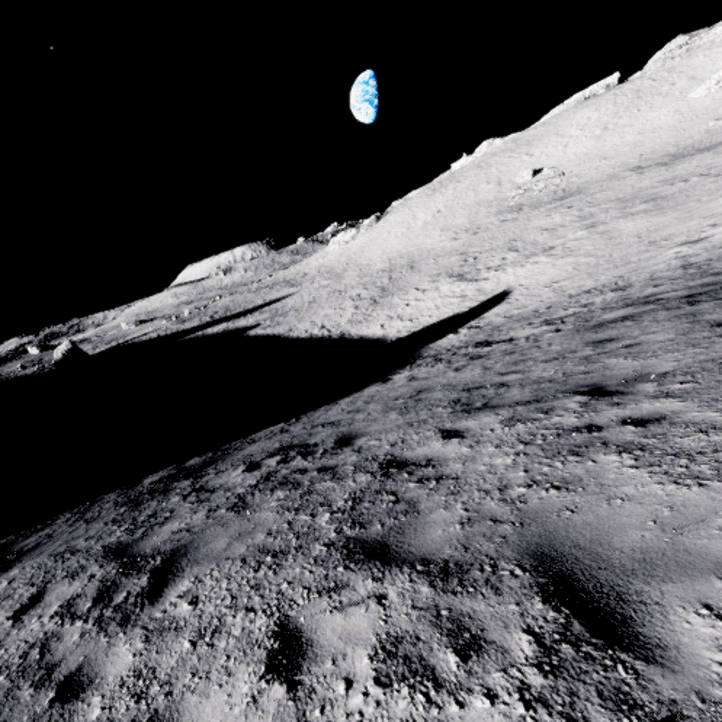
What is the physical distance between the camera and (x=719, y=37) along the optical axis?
66.6 m

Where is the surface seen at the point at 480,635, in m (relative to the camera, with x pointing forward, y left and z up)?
(2.72, -0.70, -1.64)

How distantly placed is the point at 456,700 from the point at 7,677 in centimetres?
410

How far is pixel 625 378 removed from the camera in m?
6.67

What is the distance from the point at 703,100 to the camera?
2200 inches

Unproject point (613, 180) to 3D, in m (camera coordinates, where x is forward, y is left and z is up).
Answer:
(49.41, -24.64, 17.49)

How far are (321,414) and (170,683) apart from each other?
11226mm

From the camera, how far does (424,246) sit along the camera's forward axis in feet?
210

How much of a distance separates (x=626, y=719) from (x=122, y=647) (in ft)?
12.5

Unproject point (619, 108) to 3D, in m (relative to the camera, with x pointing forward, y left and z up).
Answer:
(65.64, -33.09, 32.37)

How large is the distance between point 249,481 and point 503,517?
4899mm

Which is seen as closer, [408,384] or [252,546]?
[252,546]

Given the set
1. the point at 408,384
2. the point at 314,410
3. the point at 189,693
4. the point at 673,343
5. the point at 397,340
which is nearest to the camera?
the point at 189,693

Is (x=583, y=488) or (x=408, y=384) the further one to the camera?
(x=408, y=384)

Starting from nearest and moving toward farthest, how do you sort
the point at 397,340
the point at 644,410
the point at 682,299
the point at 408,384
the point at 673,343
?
the point at 644,410 → the point at 673,343 → the point at 682,299 → the point at 408,384 → the point at 397,340

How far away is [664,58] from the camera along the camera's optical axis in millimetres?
70774

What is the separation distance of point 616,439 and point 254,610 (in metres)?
3.79

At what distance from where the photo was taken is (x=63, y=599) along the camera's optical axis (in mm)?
4977

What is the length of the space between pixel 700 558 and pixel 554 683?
4.05 feet

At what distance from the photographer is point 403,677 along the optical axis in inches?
102

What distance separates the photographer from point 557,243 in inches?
1473

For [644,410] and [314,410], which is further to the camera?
[314,410]

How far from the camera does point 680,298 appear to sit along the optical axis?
11669 millimetres
